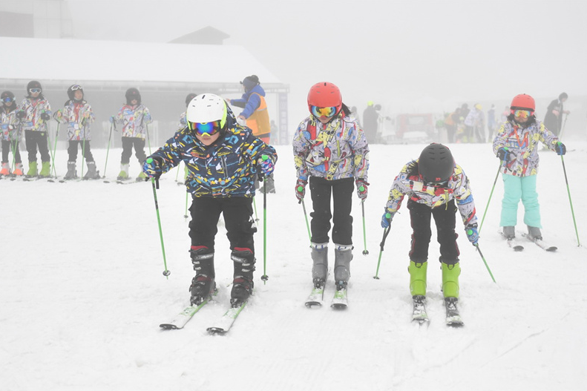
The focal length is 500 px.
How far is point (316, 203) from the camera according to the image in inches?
174

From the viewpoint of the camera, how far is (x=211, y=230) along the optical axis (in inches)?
163

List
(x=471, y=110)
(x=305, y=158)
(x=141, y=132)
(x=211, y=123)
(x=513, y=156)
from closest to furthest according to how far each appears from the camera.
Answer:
(x=211, y=123) < (x=305, y=158) < (x=513, y=156) < (x=141, y=132) < (x=471, y=110)

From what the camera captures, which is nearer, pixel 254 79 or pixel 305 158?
pixel 305 158

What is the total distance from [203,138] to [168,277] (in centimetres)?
177

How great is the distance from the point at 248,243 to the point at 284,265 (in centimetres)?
126

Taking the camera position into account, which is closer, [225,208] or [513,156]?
[225,208]

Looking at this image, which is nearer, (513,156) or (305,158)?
(305,158)

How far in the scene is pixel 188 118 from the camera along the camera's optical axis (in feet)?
12.2

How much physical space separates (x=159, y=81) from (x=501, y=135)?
19.9 metres

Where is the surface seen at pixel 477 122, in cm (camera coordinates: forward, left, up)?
(2068, -761, 301)

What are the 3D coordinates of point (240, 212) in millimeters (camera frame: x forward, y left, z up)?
(4039, 432, -138)

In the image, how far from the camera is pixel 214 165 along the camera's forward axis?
3879mm

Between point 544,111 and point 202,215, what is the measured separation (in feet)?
118

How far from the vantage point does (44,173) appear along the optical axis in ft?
33.6

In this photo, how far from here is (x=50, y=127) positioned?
2318cm

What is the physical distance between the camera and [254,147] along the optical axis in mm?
3903

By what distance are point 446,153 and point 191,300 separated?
90.9 inches

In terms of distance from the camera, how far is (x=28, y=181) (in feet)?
32.3

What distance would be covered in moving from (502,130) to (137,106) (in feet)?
22.3

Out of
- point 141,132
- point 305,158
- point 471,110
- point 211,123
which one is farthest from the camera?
point 471,110

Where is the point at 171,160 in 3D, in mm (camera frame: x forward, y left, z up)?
(4007, 976, 280)

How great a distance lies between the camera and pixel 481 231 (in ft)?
23.2
